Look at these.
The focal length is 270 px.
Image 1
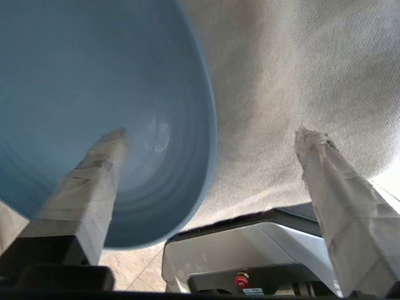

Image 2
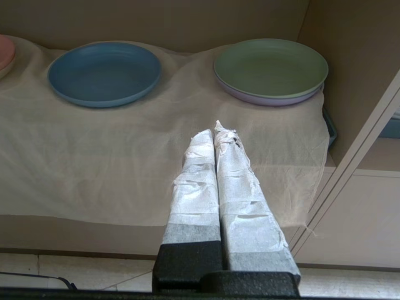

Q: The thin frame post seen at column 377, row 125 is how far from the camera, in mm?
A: 404 mm
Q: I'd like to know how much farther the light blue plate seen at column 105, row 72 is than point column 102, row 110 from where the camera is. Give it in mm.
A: 79 mm
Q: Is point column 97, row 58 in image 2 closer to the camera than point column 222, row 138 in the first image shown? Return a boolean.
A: false
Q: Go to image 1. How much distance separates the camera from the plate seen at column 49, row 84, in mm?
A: 155 mm
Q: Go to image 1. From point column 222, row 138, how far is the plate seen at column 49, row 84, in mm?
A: 108 mm
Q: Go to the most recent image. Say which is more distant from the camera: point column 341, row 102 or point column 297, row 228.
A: point column 297, row 228
